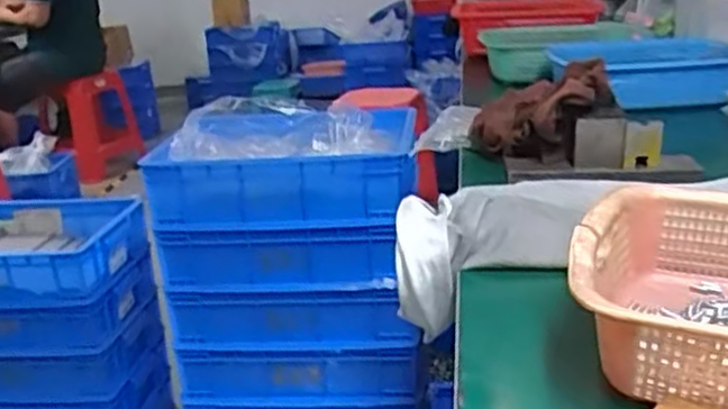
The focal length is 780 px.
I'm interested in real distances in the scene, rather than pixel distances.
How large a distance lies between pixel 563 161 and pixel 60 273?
3.048 feet

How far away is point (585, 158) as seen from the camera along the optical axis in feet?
2.946

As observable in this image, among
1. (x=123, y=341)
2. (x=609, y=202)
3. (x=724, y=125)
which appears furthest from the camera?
(x=123, y=341)

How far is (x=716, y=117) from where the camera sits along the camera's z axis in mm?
1079

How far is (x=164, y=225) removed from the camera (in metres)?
1.169

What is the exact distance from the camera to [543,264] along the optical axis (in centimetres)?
64.3

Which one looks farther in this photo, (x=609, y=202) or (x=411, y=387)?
(x=411, y=387)

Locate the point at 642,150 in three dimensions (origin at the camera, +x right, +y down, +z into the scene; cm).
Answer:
(30.5, -6.0, 86.0)

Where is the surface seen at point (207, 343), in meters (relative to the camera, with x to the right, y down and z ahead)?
(-0.246, 0.218, 1.232)

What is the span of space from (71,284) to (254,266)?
0.416m

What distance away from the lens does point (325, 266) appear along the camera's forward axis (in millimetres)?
1181

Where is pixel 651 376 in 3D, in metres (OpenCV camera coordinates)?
(0.164, 0.098, 0.447)

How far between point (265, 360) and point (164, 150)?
36.7cm

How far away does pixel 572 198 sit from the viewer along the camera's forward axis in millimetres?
740

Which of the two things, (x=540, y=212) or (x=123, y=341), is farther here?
(x=123, y=341)

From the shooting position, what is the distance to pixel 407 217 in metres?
0.704

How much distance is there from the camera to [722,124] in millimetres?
1066

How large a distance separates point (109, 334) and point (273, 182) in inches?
21.20

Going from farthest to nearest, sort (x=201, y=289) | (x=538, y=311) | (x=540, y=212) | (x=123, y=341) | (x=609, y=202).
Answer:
(x=123, y=341), (x=201, y=289), (x=540, y=212), (x=538, y=311), (x=609, y=202)

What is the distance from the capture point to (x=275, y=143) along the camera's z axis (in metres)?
1.327

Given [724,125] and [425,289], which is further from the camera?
[724,125]

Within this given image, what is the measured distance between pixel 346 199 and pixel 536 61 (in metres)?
0.415

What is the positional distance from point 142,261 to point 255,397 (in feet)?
1.528
